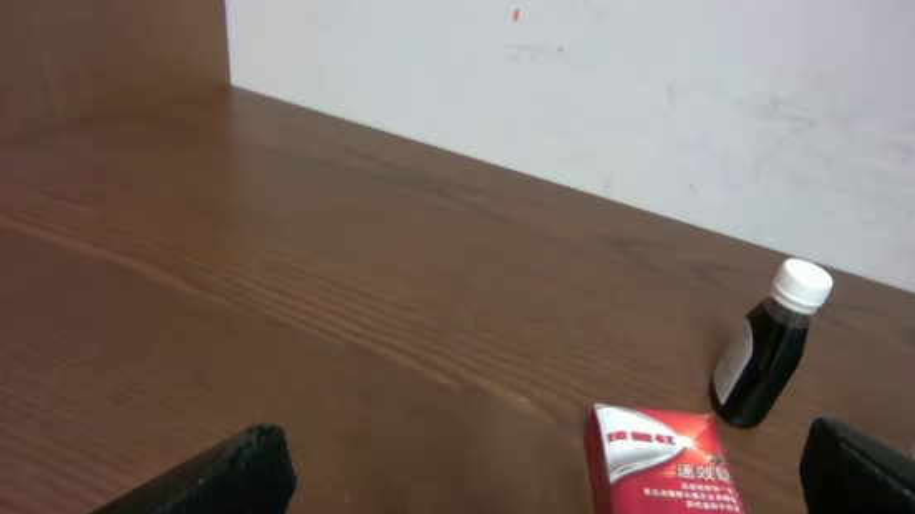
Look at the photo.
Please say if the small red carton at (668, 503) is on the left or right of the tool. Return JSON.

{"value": "right"}

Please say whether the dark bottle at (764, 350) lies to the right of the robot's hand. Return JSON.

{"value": true}

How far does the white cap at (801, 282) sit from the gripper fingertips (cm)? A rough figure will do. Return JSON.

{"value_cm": 26}

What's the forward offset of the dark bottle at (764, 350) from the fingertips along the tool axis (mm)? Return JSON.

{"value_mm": 199}

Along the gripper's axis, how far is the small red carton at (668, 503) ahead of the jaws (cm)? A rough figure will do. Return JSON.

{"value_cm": 10}

